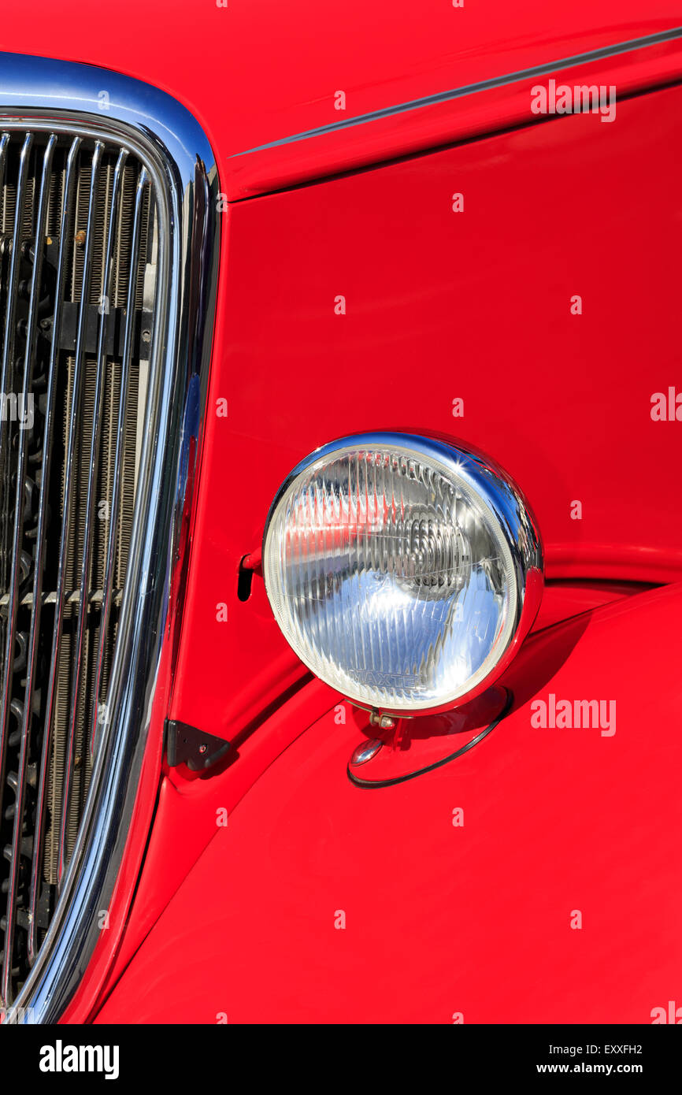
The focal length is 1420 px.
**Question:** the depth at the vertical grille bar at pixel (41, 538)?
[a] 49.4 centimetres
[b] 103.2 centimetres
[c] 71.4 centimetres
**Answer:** [b] 103.2 centimetres

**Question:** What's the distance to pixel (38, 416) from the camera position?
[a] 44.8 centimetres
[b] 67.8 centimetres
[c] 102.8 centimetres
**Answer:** [c] 102.8 centimetres

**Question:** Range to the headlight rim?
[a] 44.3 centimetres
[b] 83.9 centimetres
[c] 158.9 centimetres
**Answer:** [b] 83.9 centimetres

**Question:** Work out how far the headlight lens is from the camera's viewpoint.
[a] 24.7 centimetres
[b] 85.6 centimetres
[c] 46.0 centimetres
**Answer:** [b] 85.6 centimetres

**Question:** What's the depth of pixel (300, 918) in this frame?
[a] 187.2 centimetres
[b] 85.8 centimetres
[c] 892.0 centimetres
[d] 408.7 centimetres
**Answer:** [b] 85.8 centimetres

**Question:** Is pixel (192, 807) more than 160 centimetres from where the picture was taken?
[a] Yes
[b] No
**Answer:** [b] No

